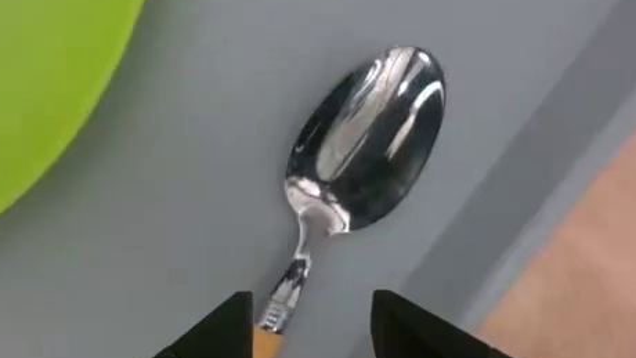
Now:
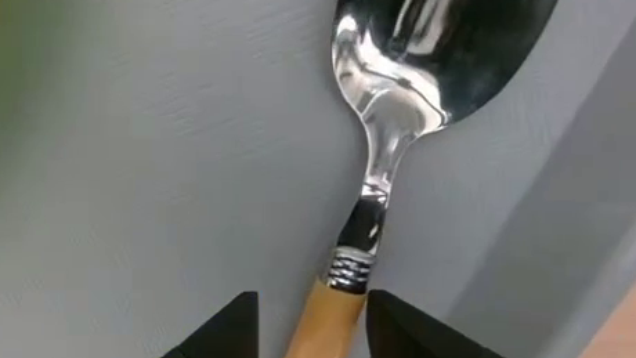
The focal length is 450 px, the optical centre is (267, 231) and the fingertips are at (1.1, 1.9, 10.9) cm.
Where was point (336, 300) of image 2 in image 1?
[265, 338]
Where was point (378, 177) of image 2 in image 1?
[304, 255]
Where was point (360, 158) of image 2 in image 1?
[292, 241]
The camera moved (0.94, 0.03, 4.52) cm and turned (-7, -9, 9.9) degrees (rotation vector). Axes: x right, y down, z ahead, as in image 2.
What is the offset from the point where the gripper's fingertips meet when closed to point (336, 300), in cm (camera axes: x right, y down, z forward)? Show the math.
Match in image 1: (265, 338)
Lens distortion: small, but the point shifts too little to triangulate reliably
Estimated depth ≈ 11.2 cm
Right of the camera = (x - centre x) × depth / focal length = (336 - 267) × 11.2 / 450 = 1.7 cm
Down from the camera = (y - centre y) × depth / focal length = (300 - 231) × 11.2 / 450 = 1.7 cm
Offset = (right, down, depth) - fingertips = (1.7, 1.7, 11.2) - (1.1, 1.9, 10.9) = (0.6, -0.2, 0.3) cm
Between the fingers? yes
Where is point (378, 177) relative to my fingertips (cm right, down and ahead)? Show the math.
Match in image 1: (304, 255)
Lens distortion: small, but the point shifts too little to triangulate reliably
Estimated depth ≈ 10.7 cm
Right of the camera = (x - centre x) × depth / focal length = (378 - 267) × 10.7 / 450 = 2.6 cm
Down from the camera = (y - centre y) × depth / focal length = (177 - 231) × 10.7 / 450 = -1.3 cm
Offset = (right, down, depth) - fingertips = (2.6, -1.3, 10.7) - (1.1, 1.9, 10.9) = (1.5, -3.2, -0.2) cm
Between the fingers? no
